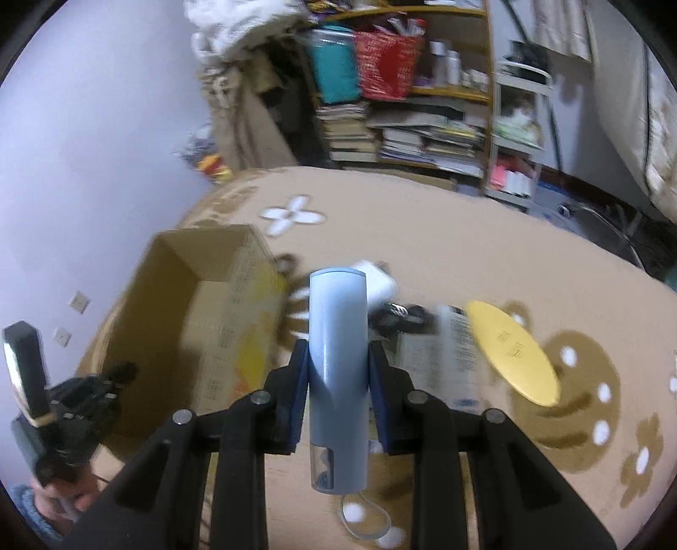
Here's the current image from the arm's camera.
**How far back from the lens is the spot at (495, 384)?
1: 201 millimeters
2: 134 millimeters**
1

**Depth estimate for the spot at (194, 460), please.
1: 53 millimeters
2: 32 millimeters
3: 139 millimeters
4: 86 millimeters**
1

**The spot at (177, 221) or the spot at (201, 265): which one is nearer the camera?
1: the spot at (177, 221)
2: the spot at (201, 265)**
2

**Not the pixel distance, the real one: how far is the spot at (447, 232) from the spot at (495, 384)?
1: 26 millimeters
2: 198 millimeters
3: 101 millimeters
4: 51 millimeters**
2

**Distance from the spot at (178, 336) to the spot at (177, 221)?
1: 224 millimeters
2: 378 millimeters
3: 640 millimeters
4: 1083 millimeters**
4

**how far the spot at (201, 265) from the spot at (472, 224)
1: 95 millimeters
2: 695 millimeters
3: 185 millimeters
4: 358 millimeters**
4

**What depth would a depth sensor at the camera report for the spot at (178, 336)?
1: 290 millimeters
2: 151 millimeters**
1

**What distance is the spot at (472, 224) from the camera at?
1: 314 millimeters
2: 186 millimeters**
1

